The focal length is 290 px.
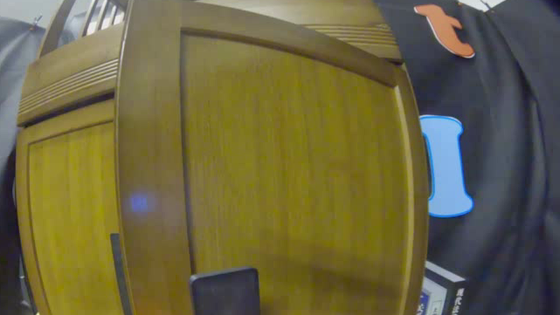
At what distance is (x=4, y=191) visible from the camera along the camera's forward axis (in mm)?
490

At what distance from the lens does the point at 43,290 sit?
26.6 centimetres

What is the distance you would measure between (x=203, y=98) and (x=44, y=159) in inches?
12.61

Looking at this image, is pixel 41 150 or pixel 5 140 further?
pixel 5 140

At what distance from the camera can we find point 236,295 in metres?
0.10

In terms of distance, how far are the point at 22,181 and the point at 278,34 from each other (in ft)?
1.37

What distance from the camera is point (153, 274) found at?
0.384 ft

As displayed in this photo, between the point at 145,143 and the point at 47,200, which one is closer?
the point at 145,143

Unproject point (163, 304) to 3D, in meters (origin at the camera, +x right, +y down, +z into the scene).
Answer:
(-0.059, 0.083, 0.114)

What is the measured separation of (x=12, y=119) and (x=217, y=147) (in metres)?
0.92

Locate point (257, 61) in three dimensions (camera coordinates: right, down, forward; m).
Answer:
(-0.012, -0.075, 0.180)

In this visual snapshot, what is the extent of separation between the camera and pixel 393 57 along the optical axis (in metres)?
0.29

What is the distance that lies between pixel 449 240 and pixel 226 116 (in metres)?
0.74

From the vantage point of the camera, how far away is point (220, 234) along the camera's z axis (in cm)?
14.4

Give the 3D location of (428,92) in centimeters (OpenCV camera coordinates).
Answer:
(43.3, -24.0, 72.3)

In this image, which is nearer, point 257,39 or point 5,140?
point 257,39

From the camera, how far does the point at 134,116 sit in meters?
0.13

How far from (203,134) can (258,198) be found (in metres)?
0.05

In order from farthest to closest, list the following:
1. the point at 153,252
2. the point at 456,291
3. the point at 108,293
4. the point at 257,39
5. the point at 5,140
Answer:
the point at 5,140
the point at 456,291
the point at 108,293
the point at 257,39
the point at 153,252

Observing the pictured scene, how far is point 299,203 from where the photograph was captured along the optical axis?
176 mm

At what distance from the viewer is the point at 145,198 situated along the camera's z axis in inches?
4.86

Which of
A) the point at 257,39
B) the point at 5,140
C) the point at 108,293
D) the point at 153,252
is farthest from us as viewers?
the point at 5,140

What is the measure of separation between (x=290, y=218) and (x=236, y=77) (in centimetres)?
10.7
